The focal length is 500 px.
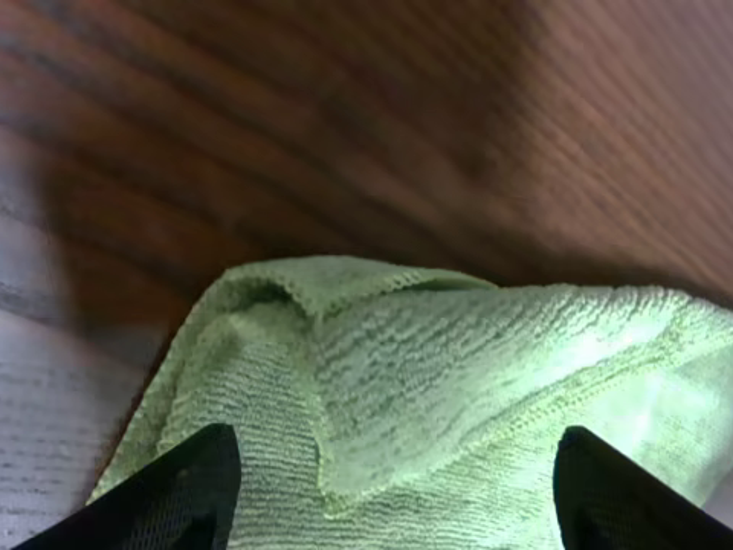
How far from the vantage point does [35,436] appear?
106mm

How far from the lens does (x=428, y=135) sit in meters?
0.127

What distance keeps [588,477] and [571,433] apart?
0.036 feet

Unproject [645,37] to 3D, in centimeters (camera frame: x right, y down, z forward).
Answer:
(8.9, -7.6, 15.4)

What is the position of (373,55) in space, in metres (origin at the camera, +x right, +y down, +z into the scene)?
(0.002, -0.051, 0.114)

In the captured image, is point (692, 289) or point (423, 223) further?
point (692, 289)

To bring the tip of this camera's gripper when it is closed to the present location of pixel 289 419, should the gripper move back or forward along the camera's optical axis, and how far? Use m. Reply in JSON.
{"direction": "forward", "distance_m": 0.026}

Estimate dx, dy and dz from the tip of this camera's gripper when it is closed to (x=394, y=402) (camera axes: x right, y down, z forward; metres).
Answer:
(0.003, -0.005, 0.017)

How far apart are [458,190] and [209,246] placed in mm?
68

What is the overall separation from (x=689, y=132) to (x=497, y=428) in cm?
13.2

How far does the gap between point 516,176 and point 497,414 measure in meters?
0.072

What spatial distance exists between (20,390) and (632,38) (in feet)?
0.617

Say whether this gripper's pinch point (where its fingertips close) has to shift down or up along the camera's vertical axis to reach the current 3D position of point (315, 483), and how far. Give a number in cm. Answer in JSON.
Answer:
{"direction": "down", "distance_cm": 2.1}

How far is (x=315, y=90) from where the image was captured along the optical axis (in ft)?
0.362

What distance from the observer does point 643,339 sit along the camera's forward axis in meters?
0.173

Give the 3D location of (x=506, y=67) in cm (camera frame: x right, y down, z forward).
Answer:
(3.8, -5.6, 13.2)

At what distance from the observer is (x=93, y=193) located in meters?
0.097

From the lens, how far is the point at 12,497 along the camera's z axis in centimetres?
10.8

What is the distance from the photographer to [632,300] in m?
0.164

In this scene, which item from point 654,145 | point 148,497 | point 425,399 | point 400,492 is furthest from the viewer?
point 654,145

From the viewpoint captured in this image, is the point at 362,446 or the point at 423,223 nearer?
the point at 362,446

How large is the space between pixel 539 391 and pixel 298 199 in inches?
3.89

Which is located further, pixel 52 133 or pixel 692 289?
pixel 692 289

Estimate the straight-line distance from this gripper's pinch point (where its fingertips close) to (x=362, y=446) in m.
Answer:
0.017

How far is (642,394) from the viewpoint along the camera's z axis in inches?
7.63

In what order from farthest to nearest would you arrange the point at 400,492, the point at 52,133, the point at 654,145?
the point at 654,145 > the point at 400,492 > the point at 52,133

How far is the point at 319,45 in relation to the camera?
10.8 centimetres
